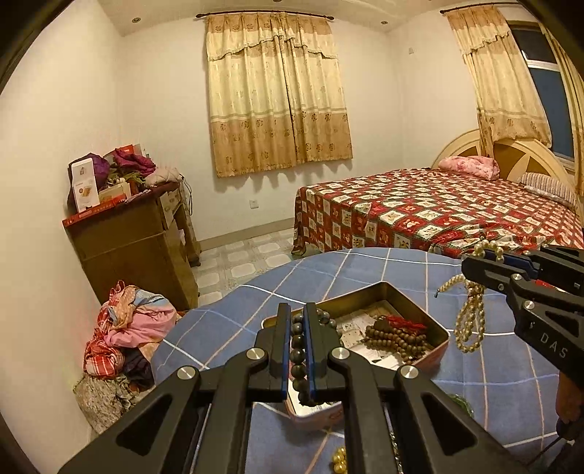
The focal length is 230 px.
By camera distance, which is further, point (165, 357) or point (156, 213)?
point (156, 213)

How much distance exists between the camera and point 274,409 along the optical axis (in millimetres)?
208

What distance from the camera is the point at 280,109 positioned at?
1.947 meters

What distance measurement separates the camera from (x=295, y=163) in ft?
7.258

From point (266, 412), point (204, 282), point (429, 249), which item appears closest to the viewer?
point (266, 412)

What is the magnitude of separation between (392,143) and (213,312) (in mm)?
3053

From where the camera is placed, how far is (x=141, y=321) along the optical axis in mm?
856

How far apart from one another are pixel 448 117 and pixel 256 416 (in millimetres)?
2969

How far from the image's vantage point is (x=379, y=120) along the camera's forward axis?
2.376 m

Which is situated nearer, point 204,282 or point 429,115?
point 204,282

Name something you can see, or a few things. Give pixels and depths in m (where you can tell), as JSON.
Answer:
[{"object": "dark bead bracelet", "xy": [297, 345]}, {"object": "blue checked cloth", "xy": [365, 266], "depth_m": 0.453}, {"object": "open metal tin", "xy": [439, 340], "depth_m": 0.222}, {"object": "wooden desk", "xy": [134, 241], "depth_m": 0.933}, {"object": "bed", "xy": [438, 208], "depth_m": 0.725}]

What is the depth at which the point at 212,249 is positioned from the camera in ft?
7.462

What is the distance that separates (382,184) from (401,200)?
0.502 m

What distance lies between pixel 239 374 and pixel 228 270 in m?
1.842

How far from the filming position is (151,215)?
3.051ft

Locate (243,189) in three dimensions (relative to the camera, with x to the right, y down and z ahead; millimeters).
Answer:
(-520, -640, 2211)

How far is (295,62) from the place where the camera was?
1.755 m

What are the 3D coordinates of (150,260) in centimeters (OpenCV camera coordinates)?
(-74.5, 5.0, 99.9)
